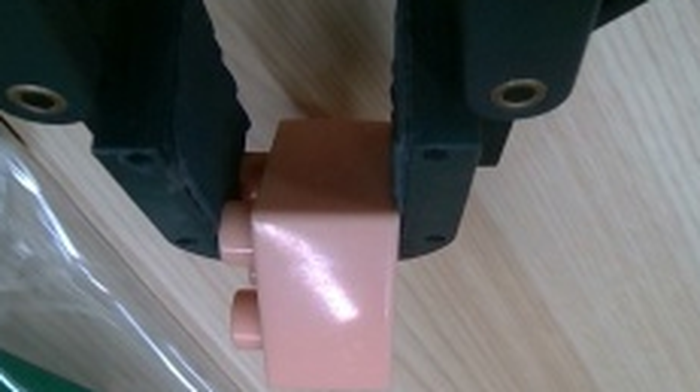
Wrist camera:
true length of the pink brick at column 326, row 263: 1.5 inches
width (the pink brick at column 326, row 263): 0.9 inches
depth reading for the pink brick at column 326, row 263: 3.3 inches
